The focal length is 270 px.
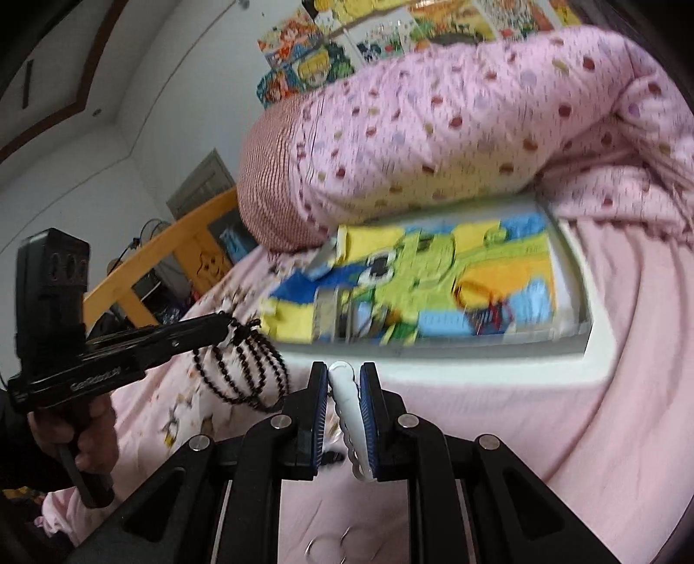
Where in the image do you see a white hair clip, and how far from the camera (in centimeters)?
[347,407], 10.9 centimeters

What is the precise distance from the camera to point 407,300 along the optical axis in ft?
0.954

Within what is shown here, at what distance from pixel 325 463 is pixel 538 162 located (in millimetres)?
378

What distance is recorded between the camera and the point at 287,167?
44.4 cm

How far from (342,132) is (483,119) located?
23.7cm

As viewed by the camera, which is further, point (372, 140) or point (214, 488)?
point (372, 140)

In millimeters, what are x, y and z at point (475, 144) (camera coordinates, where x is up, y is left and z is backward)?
(176, -149, -233)

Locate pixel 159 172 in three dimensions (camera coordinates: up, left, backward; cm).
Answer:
(104.0, 146.5, -158.6)

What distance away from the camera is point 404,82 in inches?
11.28

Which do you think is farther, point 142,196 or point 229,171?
point 142,196

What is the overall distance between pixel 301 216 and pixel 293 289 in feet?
0.518

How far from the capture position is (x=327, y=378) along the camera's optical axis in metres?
0.109

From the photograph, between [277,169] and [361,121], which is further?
[277,169]

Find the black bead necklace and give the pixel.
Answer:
(247,368)

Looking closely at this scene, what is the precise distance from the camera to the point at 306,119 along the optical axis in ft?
1.395

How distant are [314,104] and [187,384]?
1.841ft

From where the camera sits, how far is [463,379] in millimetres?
187

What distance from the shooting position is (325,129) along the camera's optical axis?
0.394 metres

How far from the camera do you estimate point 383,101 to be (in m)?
0.310
